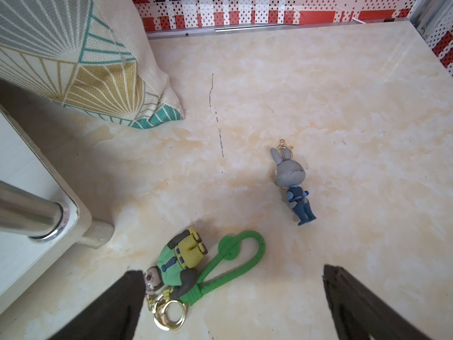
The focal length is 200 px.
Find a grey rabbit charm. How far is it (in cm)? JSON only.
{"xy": [290, 172], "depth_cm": 20.9}
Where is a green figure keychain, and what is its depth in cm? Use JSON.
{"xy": [175, 272], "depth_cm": 18.0}
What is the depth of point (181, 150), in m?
0.26
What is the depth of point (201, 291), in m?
0.18
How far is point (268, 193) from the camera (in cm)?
23.0
